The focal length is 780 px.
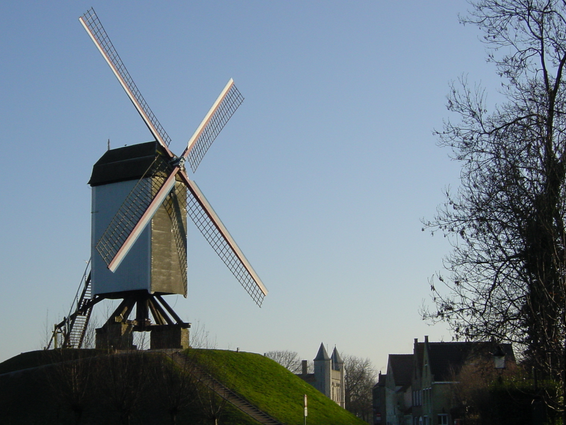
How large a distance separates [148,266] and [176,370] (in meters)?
6.55

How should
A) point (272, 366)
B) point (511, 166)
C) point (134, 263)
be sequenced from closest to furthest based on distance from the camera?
point (511, 166) → point (134, 263) → point (272, 366)

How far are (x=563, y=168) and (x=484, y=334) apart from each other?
14.8 feet

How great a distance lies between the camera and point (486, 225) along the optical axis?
60.1ft

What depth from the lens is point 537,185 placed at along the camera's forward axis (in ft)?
55.3

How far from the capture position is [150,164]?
37.9 metres

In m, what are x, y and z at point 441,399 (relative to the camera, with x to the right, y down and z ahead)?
(14.63, 17.29, 72.71)

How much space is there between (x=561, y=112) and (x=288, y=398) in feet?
88.9

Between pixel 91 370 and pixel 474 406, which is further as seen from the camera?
pixel 474 406

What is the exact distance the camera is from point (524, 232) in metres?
16.4

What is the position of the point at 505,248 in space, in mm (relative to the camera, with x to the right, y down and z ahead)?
(5131, 840, 18118)

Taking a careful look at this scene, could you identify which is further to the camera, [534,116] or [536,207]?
[534,116]

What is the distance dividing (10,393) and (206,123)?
17.0 m

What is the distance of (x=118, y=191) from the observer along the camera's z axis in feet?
125

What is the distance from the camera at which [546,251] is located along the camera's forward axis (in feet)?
50.0

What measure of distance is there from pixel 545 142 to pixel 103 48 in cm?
2824

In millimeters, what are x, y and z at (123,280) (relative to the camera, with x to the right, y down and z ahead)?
(-7786, 3327, 37711)

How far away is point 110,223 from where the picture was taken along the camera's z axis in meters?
37.3

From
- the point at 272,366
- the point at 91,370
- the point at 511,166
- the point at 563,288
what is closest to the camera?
the point at 563,288

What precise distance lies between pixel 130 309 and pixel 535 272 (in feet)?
85.0

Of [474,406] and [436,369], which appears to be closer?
[474,406]

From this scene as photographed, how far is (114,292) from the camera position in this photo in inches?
1503

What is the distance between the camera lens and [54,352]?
34832 millimetres
